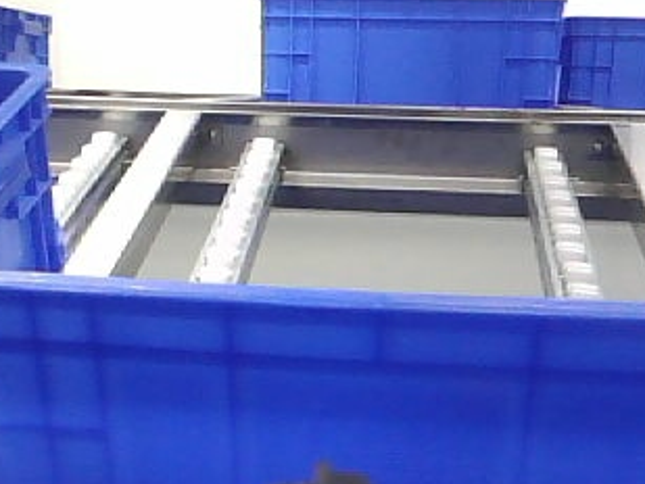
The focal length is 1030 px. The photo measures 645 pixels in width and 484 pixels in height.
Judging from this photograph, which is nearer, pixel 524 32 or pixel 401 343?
pixel 401 343

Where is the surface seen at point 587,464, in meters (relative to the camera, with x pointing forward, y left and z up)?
(0.485, -0.124, -0.105)

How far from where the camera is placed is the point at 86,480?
1.696 feet

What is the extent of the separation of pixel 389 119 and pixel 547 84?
43.0 centimetres

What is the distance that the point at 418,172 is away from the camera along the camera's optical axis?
114.1cm

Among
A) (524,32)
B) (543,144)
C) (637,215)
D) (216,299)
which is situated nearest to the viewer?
(216,299)

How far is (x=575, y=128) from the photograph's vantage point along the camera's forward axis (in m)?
1.110

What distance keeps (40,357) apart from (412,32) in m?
1.075

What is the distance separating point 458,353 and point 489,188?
2.197ft

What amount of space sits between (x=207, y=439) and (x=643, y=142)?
709 mm

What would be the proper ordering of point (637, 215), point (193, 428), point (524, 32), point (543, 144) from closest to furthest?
point (193, 428) < point (637, 215) < point (543, 144) < point (524, 32)

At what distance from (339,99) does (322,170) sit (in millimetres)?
370

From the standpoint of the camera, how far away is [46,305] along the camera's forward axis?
47.2 centimetres

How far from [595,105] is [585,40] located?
110mm

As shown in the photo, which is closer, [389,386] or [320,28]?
[389,386]

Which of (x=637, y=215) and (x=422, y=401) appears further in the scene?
(x=637, y=215)

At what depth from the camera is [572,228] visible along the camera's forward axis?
931 mm

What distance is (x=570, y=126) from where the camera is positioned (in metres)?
1.111

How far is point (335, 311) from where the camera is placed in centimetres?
45.9

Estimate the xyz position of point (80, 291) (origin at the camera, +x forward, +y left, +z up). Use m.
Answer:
(0.469, 0.111, -0.023)

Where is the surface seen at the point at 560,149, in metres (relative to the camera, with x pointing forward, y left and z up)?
(1.116, -0.255, 0.099)

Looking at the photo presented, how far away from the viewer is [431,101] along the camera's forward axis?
1.487 metres

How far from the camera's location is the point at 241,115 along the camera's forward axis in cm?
113.2
